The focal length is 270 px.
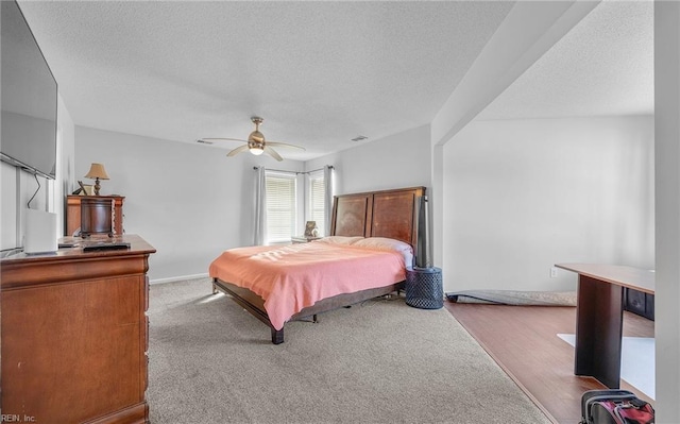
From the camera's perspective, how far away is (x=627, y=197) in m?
3.86

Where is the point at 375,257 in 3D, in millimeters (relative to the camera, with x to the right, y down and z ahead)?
(478, 614, 3627)

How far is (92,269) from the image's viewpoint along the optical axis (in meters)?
1.36

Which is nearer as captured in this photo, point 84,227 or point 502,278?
point 84,227

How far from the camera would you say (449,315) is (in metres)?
3.40

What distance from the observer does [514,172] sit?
13.2 ft

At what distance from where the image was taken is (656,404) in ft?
2.97

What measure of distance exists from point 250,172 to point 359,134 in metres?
2.62

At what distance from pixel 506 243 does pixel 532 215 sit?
1.87ft

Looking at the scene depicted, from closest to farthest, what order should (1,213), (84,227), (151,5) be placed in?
(1,213) < (151,5) < (84,227)

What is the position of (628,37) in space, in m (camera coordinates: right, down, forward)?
(2.26, -1.36, 2.11)

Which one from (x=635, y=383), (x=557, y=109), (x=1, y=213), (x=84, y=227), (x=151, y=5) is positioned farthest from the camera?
(x=557, y=109)

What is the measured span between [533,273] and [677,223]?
3715 mm

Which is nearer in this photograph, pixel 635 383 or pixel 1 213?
pixel 1 213

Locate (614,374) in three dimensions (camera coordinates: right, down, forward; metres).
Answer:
(2.00, 1.18, 1.96)

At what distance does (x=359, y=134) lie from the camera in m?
4.75

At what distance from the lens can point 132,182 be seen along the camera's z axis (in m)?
4.60

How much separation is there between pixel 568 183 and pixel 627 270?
252 centimetres

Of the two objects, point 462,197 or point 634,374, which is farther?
point 462,197

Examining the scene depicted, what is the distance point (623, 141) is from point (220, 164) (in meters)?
6.70

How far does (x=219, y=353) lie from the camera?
242cm

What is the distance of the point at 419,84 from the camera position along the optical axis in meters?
2.89

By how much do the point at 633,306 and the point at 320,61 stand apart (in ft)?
15.6
